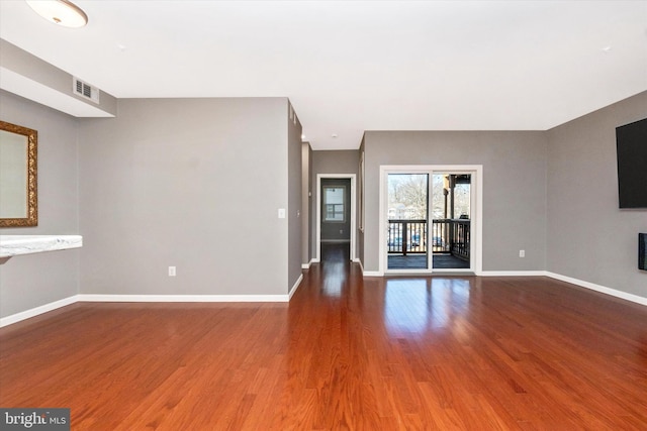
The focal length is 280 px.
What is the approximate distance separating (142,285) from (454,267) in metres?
5.28

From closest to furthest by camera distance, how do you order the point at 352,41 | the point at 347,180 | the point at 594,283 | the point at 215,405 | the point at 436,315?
the point at 215,405, the point at 352,41, the point at 436,315, the point at 594,283, the point at 347,180

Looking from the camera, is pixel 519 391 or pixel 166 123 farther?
pixel 166 123

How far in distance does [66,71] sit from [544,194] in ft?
23.0

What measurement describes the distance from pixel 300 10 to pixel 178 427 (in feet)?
8.92

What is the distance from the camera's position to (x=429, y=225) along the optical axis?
16.9 ft

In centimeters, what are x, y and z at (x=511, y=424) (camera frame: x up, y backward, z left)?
(-113, -153, -102)

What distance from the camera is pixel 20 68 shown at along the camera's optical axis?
249 centimetres

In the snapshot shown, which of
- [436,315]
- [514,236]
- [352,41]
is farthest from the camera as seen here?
[514,236]

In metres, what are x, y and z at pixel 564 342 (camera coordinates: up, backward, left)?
(-1.12, -2.48, -2.13)

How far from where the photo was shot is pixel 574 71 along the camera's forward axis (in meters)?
2.90

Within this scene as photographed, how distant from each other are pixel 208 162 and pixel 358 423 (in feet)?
10.6

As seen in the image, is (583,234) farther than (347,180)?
No

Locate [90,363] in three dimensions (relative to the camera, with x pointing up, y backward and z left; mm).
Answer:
(-1136, -2152, 1782)

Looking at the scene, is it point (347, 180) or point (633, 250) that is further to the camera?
point (347, 180)

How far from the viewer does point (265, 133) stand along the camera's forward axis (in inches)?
142

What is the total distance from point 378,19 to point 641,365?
326 cm

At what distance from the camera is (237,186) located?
142 inches

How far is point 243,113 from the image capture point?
3.60 metres

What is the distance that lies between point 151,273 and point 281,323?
1.97 meters

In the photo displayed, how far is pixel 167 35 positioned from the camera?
91.1 inches

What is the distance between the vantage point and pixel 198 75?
2.98 metres

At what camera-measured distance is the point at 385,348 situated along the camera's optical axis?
2377 millimetres
